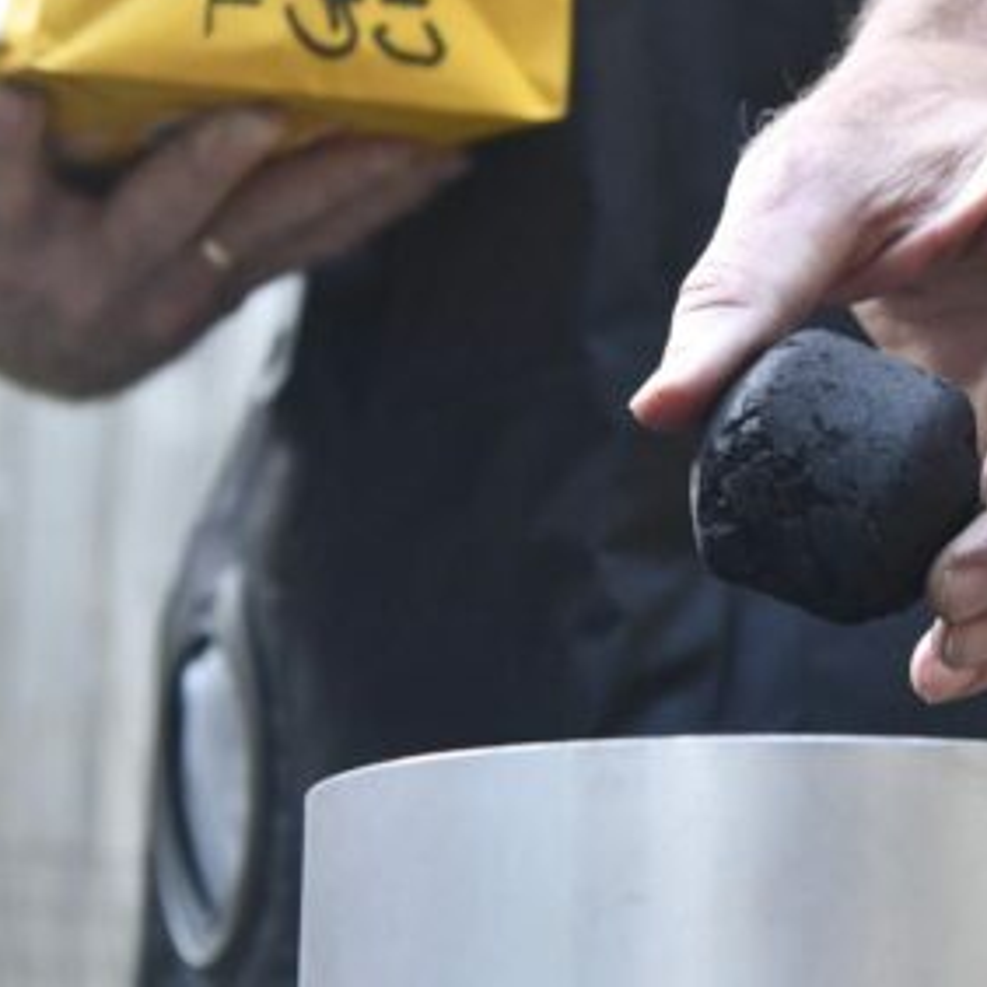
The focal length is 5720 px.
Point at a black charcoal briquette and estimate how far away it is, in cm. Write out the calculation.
Location: (834, 477)
Opposite edges: (701, 551), (967, 404)
Apparent span = √((967 - 701)² + (551 - 404)²) = 304 px
Actual span ≈ 5.4 cm
Distance = focal length · actual span / apparent span = 5720 · 5.4 / 304 = 101.6 cm
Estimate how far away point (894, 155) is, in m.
1.103
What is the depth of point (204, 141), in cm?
133.4
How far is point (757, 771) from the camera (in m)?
0.933
